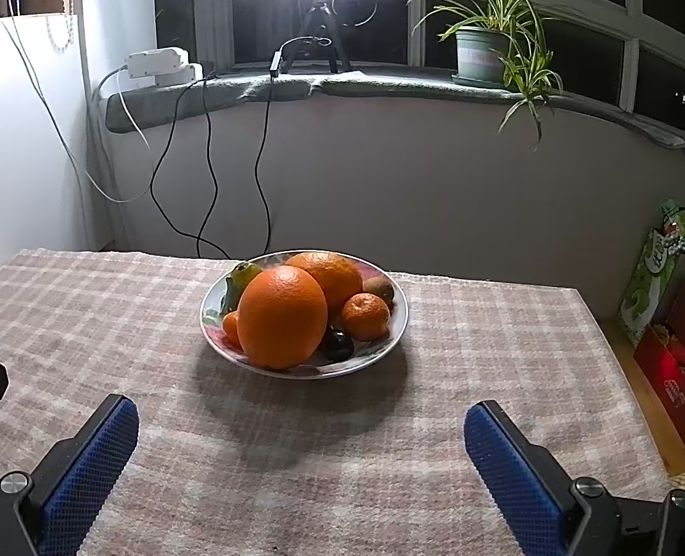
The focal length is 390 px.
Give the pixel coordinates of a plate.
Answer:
(396, 326)

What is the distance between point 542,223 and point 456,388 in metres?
0.528

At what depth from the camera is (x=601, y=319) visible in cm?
78.7

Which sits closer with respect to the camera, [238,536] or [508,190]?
[238,536]

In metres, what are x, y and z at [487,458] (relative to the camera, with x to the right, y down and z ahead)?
(0.041, 0.049, 0.095)

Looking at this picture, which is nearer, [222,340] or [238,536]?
[238,536]

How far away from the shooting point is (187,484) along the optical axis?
0.214 meters

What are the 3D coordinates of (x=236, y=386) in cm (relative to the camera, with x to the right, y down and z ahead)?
(-8.2, 8.6, 29.5)

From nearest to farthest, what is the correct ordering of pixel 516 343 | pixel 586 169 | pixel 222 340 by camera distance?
pixel 222 340
pixel 516 343
pixel 586 169

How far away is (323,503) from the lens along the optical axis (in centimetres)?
21.1

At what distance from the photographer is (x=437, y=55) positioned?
1.187 metres

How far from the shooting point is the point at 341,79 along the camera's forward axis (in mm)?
596

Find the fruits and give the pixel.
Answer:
(285,315)

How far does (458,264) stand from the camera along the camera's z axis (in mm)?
756

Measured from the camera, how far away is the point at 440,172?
66.2 cm

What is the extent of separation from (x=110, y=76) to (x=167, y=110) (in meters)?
0.180

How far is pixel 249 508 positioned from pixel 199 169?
24.16 inches

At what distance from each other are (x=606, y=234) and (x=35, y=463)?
943mm

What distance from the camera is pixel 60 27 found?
0.482 m
